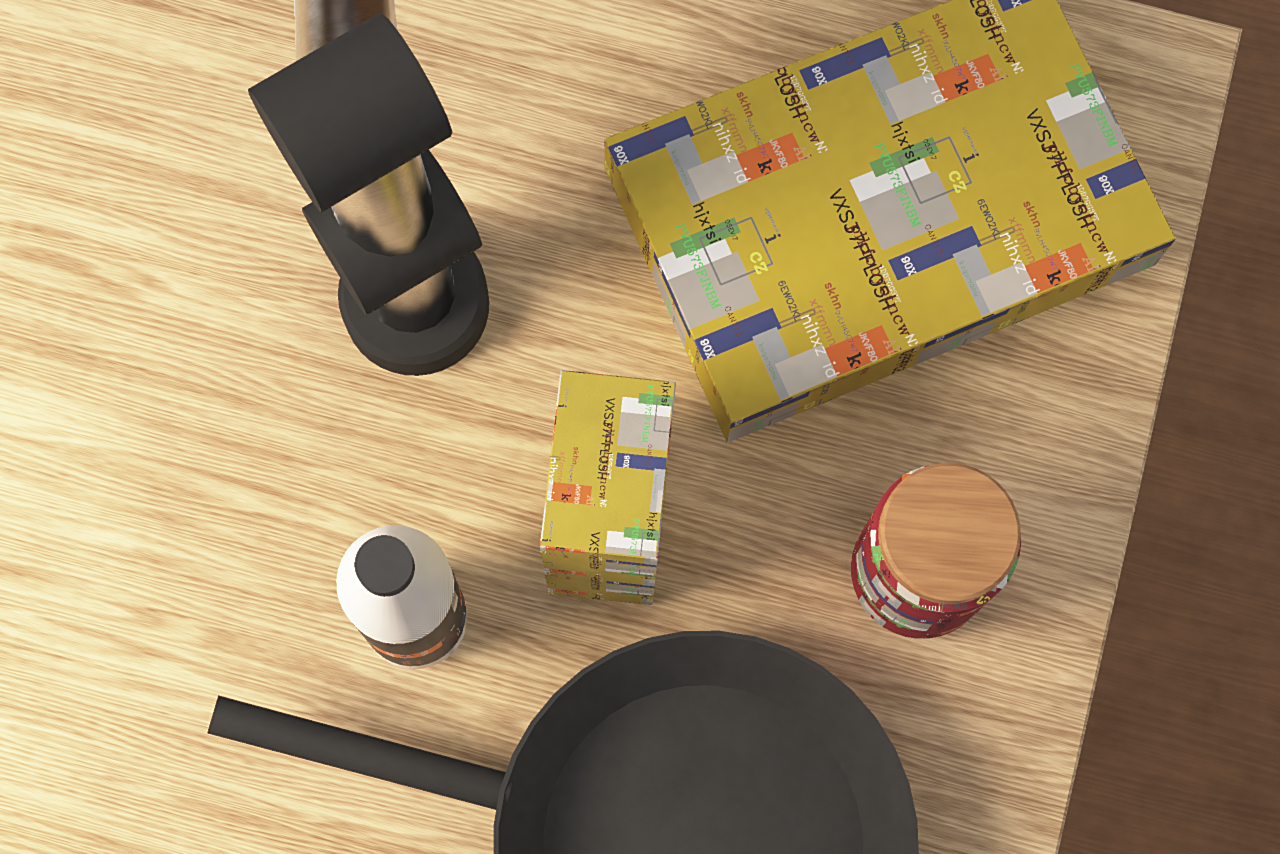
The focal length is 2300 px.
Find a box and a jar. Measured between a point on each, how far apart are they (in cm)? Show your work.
Box: at (606, 486), depth ≈ 121.3 cm
Jar: at (936, 550), depth ≈ 123.6 cm
Gap in the image plane ≈ 18.1 cm
Depth gap = 123.6 − 121.3 = 2.3 cm
Straight-line distance = √(gap in the image plane² + depth gap²) = √(18.1² + 2.3²) = 18.2 cm
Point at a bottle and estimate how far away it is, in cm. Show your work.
Location: (402, 596)
Edge pixels: (353, 622), (452, 572)
Apparent size = √((452 − 353)² + (622 − 572)²) = 111 px
Real size ≈ 5.9 cm
Distance = focal length × real size / apparent size = 2300 × 5.9 / 111 = 122.3 cm
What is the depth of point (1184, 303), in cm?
213.6
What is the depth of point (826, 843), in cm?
133.2
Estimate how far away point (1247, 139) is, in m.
2.173
